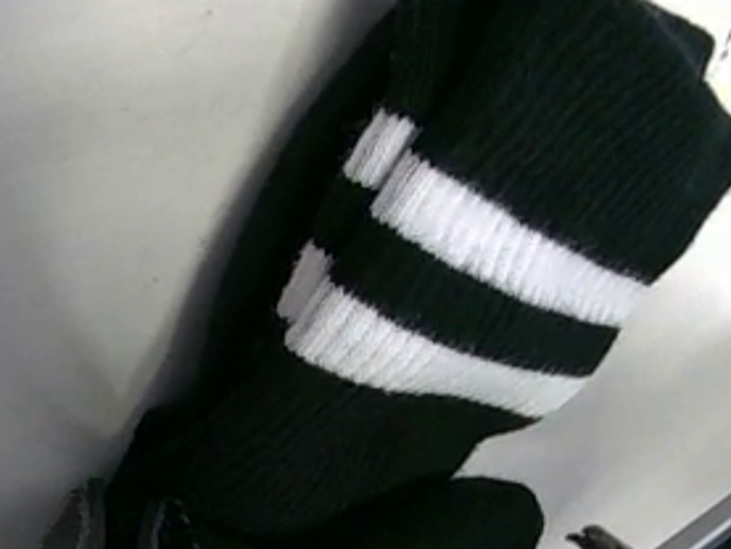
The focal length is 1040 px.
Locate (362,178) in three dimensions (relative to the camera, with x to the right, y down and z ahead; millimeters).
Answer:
(-1, -12, 134)

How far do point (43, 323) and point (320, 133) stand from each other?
0.153 ft

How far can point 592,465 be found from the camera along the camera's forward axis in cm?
27.5

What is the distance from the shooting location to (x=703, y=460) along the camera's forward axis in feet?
1.10

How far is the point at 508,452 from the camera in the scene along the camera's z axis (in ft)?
0.77

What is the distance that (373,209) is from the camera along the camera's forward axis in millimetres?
133

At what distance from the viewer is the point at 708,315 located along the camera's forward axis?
278 mm

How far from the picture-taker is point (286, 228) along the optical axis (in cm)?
14.9

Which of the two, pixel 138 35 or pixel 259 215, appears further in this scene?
pixel 259 215

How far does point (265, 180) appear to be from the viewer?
0.465ft

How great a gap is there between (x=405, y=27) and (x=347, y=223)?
0.081ft

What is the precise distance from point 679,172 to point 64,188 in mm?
86

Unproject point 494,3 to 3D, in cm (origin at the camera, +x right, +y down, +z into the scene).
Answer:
(1.5, -3.2, 13.3)

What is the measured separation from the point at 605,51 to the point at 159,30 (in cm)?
5.5

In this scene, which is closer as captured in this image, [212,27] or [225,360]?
[212,27]

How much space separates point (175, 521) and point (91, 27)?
0.06 m

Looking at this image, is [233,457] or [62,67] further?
[233,457]

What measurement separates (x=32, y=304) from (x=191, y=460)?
0.04 m

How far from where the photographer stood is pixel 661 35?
14.0cm

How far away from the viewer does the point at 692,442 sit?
319 millimetres

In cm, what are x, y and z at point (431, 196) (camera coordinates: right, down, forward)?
(0.8, -0.9, 13.2)
